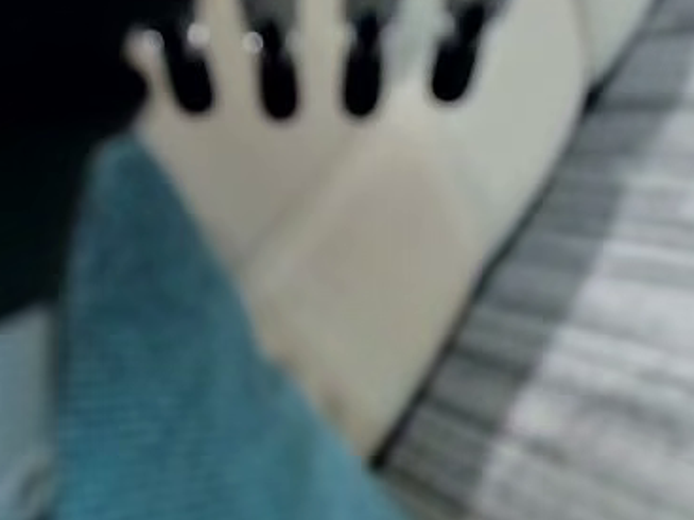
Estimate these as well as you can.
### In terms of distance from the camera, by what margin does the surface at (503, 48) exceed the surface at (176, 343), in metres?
0.272 meters

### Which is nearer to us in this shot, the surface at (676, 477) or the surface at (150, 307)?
the surface at (150, 307)

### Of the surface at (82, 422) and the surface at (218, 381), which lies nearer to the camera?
the surface at (82, 422)

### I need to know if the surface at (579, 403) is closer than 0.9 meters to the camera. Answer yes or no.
yes

